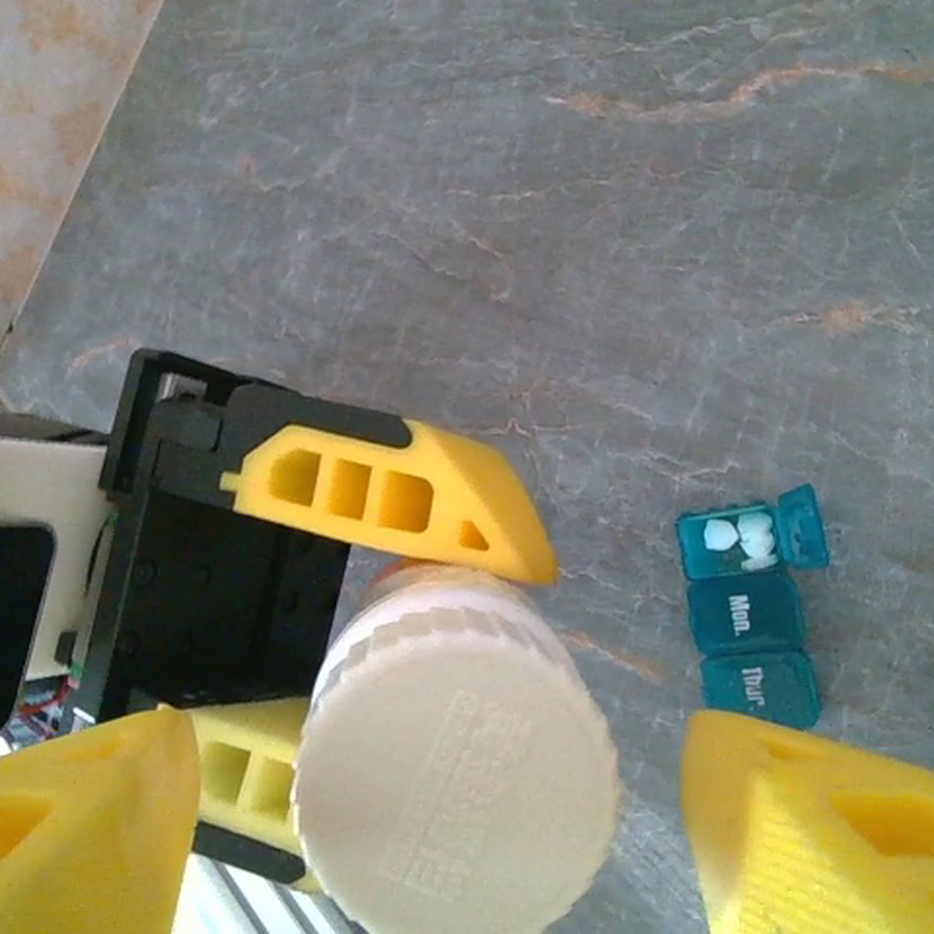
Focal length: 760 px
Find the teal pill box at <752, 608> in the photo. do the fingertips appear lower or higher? lower
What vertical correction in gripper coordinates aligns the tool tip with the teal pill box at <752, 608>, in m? down by 0.105 metres
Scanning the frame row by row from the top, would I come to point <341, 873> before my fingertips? no
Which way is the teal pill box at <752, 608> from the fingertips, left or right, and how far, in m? right by 0.120 metres
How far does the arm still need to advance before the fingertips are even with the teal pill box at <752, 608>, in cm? 16.8 centimetres
